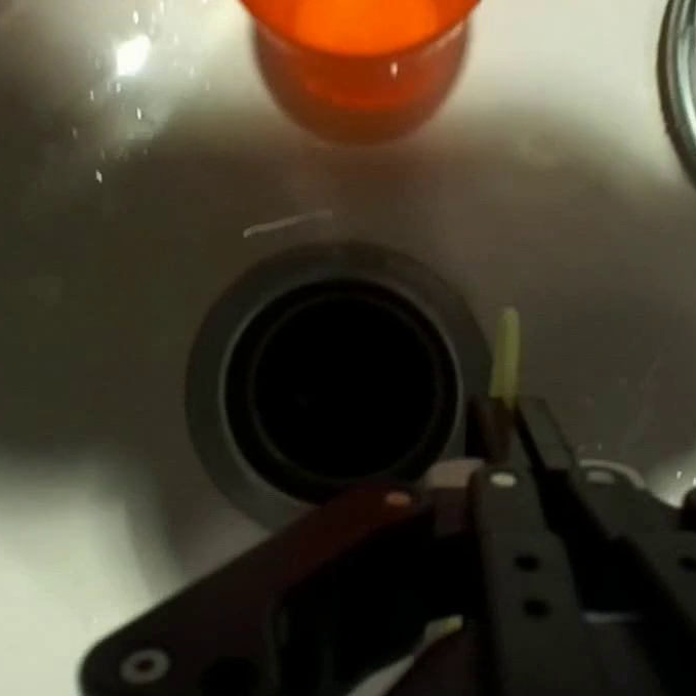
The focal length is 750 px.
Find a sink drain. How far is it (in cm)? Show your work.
Location: (339, 355)
Edges: (189, 420), (474, 324)
Apparent size = √((474 − 189)² + (420 − 324)²) = 301 px
Physical size ≈ 11.1 cm
Depth = focal length × physical size / apparent size = 750 × 11.1 / 301 = 27.7 cm
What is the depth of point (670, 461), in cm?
26.9
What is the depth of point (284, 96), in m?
0.271
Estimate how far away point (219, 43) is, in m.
0.270
